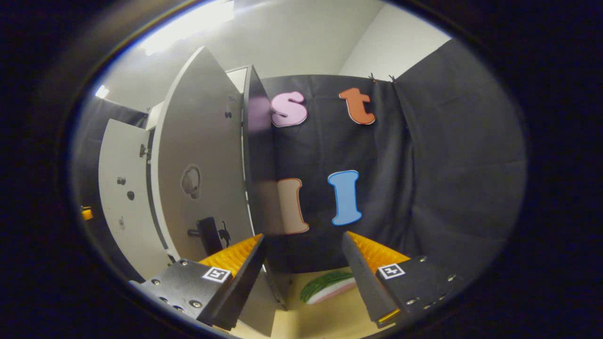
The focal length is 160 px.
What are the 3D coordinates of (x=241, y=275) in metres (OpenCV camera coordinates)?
(-0.041, 0.078, 0.073)

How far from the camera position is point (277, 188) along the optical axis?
2.323 feet

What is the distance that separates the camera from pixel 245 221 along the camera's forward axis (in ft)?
1.036

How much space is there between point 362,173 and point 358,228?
35.1 centimetres

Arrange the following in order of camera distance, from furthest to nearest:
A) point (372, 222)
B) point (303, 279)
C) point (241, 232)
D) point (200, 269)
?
point (372, 222)
point (303, 279)
point (241, 232)
point (200, 269)

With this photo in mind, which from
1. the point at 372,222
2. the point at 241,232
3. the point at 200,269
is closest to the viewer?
the point at 200,269

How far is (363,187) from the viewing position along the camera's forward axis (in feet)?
2.479

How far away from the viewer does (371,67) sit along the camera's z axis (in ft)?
3.514

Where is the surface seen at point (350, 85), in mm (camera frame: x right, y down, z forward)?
(313, -637, 786)

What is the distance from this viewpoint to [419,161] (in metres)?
0.713

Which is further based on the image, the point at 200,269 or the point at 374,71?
the point at 374,71

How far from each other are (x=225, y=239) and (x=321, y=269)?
2.516 ft

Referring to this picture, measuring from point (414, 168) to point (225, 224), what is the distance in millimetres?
1000

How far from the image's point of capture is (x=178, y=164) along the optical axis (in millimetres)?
143

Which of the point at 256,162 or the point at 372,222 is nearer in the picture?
the point at 256,162

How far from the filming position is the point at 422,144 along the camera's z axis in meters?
0.676

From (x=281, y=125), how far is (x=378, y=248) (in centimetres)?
74.9

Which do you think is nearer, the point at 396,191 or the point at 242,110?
the point at 242,110

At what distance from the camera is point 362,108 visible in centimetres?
77.2

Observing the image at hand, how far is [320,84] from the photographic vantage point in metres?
0.775

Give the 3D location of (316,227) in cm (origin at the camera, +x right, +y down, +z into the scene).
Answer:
(7.6, 31.8, 73.6)

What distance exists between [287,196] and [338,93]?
73.8 cm

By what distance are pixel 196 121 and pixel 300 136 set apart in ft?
1.960
